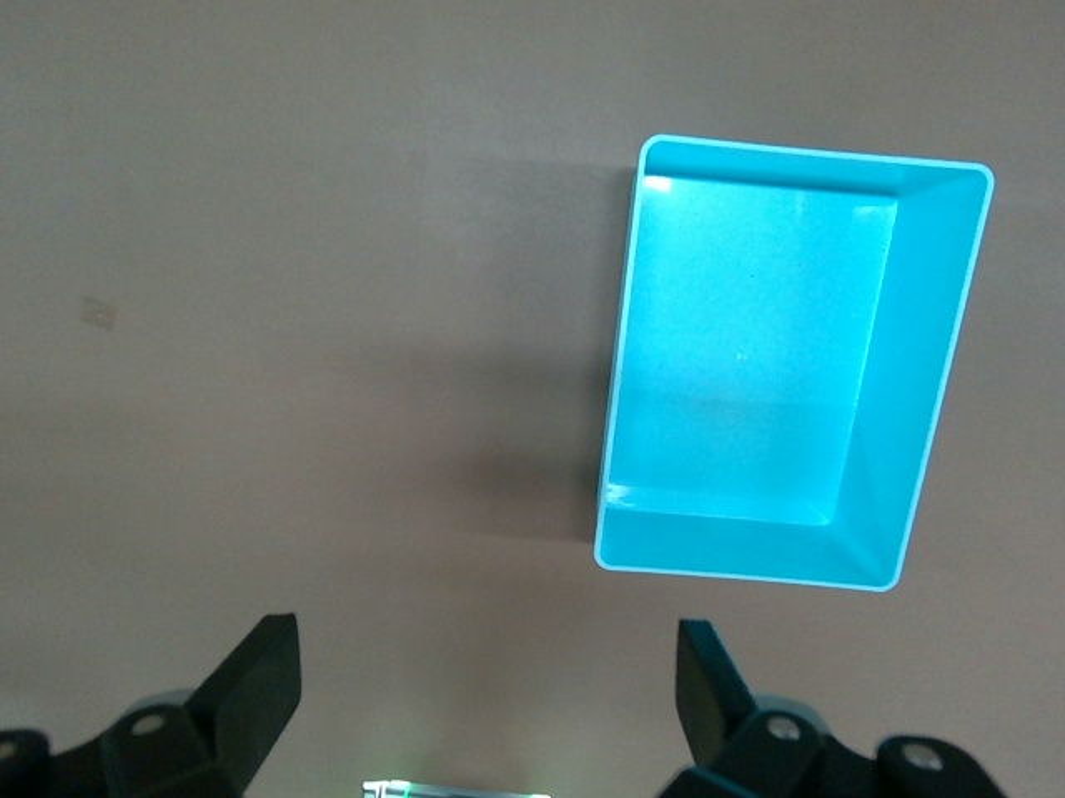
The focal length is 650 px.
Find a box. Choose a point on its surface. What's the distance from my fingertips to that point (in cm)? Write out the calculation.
Where the fingertips would meet: pixel (494, 635), depth ≈ 16.4 cm
Box: pixel (941, 368), depth ≈ 46.3 cm
Forward = object depth − fingertip depth = 46.3 − 16.4 = 29.9 cm
Right of the fingertips ≈ 30.4 cm
Down from the fingertips ≈ -8.4 cm
Straight-line distance = √(forward² + right² + down²) = √(29.9² + 30.4² + (-8.4)²) = 43.5 cm
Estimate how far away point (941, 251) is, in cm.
46.9
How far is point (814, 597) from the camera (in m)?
0.612
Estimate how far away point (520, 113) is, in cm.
51.5
